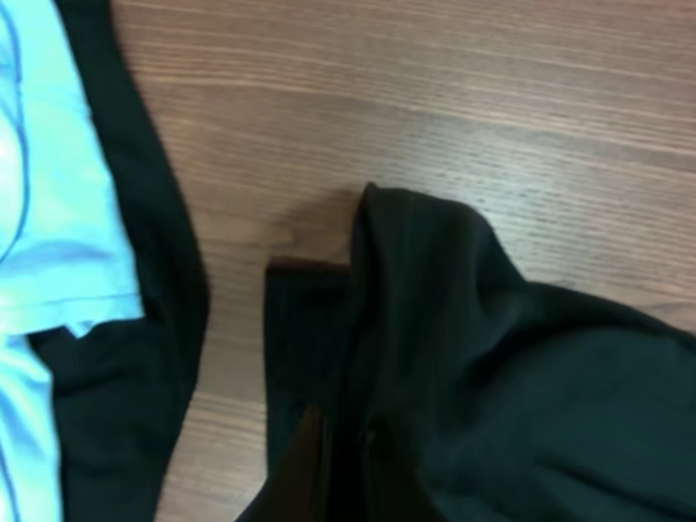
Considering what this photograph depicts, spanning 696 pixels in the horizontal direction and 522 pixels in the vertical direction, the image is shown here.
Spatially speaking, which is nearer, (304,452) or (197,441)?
(304,452)

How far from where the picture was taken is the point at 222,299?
1.056 ft

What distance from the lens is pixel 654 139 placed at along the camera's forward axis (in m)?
0.299

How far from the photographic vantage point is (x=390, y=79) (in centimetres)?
30.4

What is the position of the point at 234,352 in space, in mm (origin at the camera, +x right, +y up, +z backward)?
(-78, -62, -325)

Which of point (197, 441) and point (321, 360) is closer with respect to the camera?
point (321, 360)

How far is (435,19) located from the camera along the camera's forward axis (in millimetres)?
300

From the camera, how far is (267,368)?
1.051 feet

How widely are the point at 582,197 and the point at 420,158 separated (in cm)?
10.8

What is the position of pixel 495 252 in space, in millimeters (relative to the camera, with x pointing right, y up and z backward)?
(94, 5, -302)

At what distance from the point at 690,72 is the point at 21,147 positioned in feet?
1.359

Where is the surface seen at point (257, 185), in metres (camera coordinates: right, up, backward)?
(-0.060, 0.050, -0.314)

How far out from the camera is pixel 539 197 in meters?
0.306

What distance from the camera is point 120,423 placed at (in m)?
0.316

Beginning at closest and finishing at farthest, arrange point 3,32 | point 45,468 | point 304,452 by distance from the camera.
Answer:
1. point 304,452
2. point 3,32
3. point 45,468

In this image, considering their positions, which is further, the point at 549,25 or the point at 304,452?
the point at 549,25

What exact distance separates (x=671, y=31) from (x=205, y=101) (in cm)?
30.0

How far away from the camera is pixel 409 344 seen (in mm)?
294

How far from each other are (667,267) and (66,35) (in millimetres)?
408

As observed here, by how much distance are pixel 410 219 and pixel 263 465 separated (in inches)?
7.84

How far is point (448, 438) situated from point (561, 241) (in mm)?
146

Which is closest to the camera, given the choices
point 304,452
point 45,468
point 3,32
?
point 304,452

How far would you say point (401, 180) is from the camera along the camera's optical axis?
30.9cm
